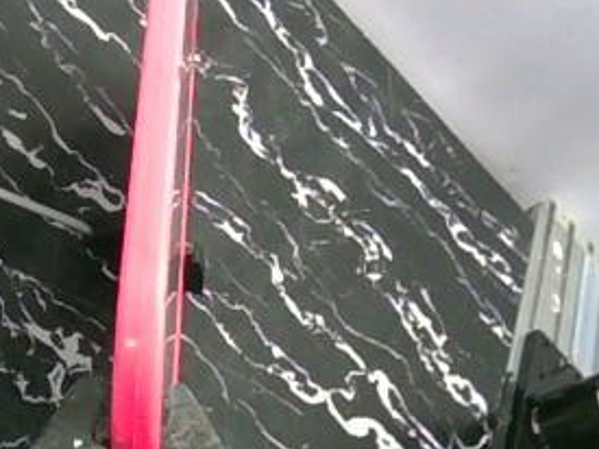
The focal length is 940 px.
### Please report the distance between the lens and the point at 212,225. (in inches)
Roughly 22.3 in.

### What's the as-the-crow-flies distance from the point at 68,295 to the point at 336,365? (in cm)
Roughly 19.4 cm.

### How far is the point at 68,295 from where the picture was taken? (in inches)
Roughly 18.1 in.

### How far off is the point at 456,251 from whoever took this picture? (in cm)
Roughly 77.2 cm.

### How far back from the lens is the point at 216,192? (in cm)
Roughly 58.9 cm.

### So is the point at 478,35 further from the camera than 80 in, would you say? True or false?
False.

